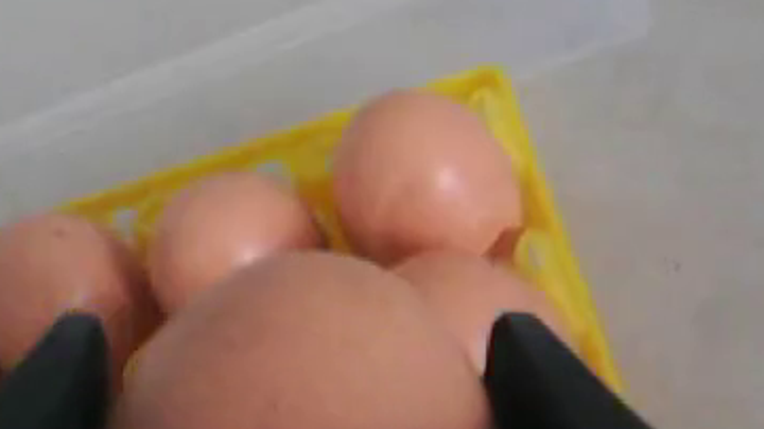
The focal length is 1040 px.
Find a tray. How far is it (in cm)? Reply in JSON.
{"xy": [540, 202], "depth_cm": 24.8}
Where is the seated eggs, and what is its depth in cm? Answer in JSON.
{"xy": [419, 175], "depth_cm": 22.2}
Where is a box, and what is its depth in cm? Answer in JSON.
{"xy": [268, 52], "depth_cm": 28.7}
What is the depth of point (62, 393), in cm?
9.4
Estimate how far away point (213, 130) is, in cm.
31.0
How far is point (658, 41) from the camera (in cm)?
30.9
